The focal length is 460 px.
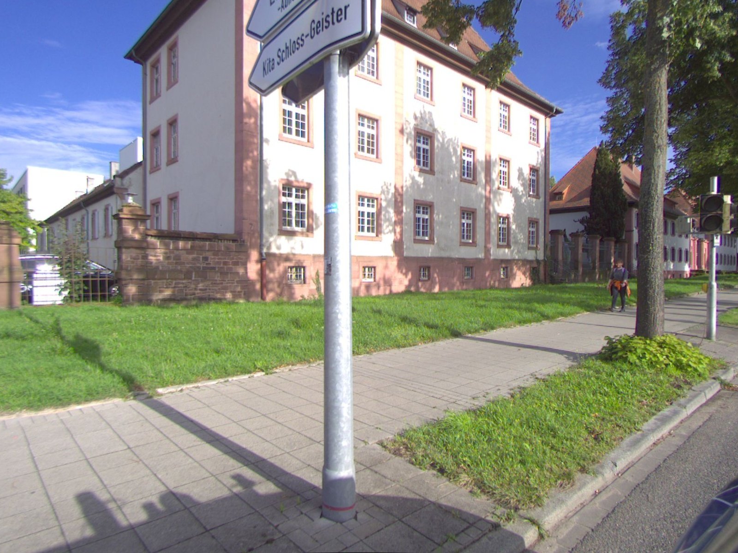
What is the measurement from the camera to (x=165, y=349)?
6.84 meters

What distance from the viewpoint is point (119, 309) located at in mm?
10529

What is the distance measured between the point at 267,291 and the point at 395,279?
661 cm

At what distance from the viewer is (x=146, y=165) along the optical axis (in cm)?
2264

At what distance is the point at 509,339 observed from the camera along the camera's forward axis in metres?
8.56

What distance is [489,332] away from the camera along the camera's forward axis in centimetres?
952

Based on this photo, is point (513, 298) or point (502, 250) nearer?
point (513, 298)

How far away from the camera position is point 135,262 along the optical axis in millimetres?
12941

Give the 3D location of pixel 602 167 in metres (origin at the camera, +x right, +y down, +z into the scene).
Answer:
(20.90, -9.35, 41.35)

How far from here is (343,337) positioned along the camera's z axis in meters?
8.21

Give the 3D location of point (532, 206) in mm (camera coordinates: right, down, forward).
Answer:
(10472, -4310, 29577)

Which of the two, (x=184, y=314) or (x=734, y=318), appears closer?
(x=184, y=314)

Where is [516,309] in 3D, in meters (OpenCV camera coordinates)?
(3.74, 0.81, 11.67)

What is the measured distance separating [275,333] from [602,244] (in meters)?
40.8

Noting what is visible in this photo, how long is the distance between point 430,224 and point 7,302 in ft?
55.5

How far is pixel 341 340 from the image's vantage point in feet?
25.4

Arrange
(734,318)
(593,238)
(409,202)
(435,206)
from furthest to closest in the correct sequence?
(593,238) → (435,206) → (409,202) → (734,318)

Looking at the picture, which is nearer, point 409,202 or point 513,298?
point 513,298

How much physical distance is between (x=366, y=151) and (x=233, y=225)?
14.3 meters

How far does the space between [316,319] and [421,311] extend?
122 inches

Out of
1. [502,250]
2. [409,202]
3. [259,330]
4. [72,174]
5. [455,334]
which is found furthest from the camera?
[72,174]

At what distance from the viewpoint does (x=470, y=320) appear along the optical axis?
10060mm

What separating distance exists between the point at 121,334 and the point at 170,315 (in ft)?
6.52
